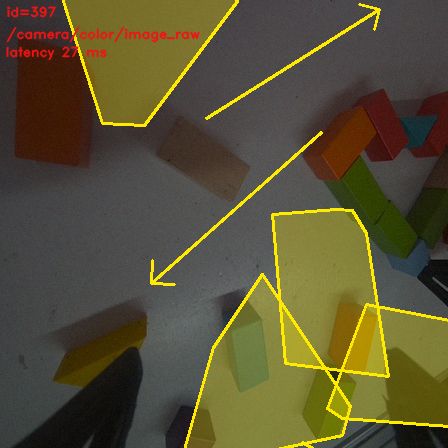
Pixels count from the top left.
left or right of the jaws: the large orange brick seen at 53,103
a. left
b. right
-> a
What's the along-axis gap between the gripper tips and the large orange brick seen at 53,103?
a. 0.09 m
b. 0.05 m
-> a
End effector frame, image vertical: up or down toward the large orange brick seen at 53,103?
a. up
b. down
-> a
